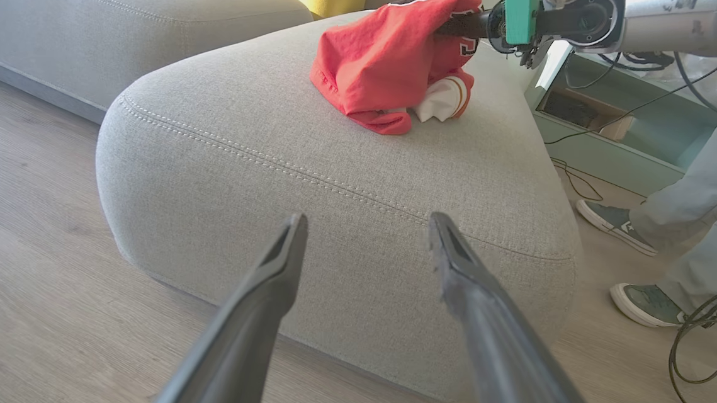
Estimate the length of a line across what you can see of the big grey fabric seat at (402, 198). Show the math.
Real span ~ 49.1 cm
Edges: (135, 82), (576, 275)
Span in pixels = sqrt((576 - 135)**2 + (275 - 82)**2) = 481 px
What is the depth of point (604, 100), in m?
1.250
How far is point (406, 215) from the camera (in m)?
0.278
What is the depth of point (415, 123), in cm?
34.9
